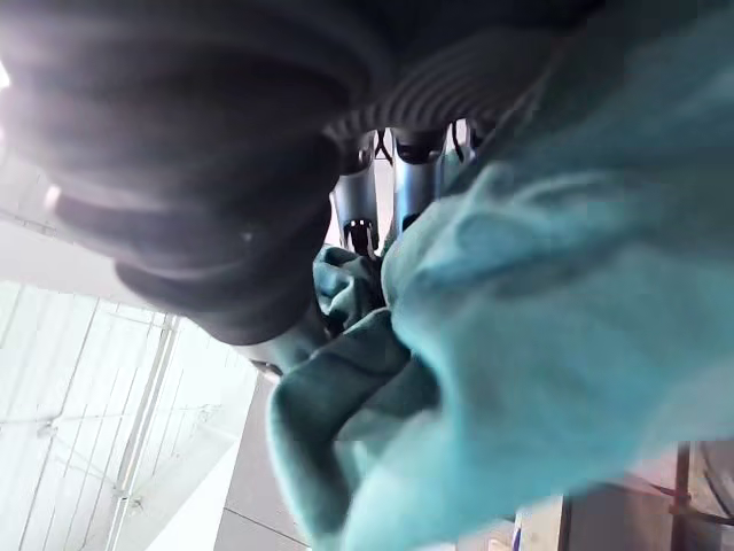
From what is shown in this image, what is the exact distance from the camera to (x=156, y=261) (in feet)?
0.242

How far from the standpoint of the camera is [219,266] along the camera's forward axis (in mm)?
80

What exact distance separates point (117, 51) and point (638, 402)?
0.310 ft

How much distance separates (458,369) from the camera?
0.229ft

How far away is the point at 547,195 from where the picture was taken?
0.074 m

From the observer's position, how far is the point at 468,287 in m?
0.074

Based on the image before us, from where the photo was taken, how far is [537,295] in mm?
68

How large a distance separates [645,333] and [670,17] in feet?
0.208

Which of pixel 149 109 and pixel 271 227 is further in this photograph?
pixel 271 227

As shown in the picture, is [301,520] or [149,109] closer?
[149,109]

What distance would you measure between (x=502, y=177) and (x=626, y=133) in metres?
0.024

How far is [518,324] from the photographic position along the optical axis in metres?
0.068

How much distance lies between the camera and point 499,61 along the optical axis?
87mm

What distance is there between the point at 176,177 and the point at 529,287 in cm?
6.6

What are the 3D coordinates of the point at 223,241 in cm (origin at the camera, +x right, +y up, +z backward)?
(-2.6, 1.0, -7.3)

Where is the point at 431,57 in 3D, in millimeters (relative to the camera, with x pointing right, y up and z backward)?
(19, 53, -82)

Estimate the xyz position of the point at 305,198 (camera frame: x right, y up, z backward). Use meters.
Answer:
(-0.010, 0.021, -0.079)

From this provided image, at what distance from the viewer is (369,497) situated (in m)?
0.077

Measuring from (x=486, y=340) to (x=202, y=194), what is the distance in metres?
0.059

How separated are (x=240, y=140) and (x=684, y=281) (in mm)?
74
